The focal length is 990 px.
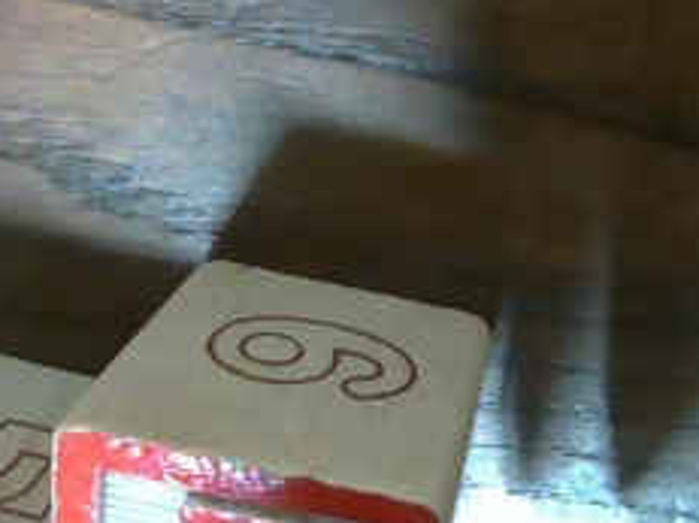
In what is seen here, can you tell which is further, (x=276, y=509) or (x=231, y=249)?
(x=231, y=249)

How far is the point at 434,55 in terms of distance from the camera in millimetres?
88

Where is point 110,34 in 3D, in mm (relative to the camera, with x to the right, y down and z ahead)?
(-21, -20, 94)

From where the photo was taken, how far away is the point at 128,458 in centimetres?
7.9

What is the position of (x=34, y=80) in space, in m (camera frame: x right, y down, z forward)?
(-0.029, -0.017, 0.098)

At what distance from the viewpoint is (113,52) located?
95 millimetres

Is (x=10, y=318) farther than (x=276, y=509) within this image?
Yes

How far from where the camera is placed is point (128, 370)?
86mm

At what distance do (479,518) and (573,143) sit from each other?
4.4cm

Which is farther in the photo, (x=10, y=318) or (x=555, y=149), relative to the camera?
(x=10, y=318)

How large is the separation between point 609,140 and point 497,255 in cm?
1.6

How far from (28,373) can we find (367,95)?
0.159ft

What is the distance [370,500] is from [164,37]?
46 millimetres

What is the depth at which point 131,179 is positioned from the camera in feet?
0.328

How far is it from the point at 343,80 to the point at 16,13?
0.100 feet

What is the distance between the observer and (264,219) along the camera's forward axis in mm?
98

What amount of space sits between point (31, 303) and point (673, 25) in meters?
0.070

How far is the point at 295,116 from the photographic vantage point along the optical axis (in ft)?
0.306

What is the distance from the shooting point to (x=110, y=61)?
95 mm

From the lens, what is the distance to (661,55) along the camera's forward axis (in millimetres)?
83

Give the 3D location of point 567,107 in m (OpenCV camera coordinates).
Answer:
(0.020, -0.014, 0.086)
